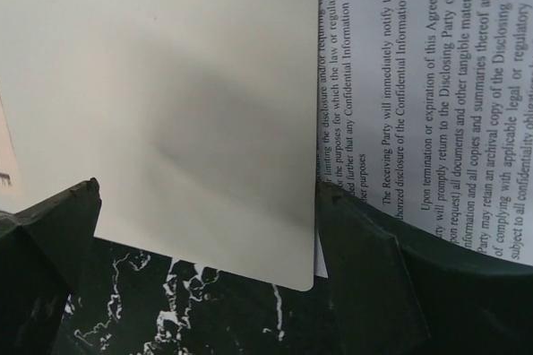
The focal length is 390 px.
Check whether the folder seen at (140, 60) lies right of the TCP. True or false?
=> false
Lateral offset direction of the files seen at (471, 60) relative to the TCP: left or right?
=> right
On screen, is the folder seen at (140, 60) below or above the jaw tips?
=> above
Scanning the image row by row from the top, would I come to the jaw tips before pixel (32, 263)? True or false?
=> true
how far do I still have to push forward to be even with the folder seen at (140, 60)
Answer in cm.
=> 5.4 centimeters
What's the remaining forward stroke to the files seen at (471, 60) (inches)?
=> 0.3 inches
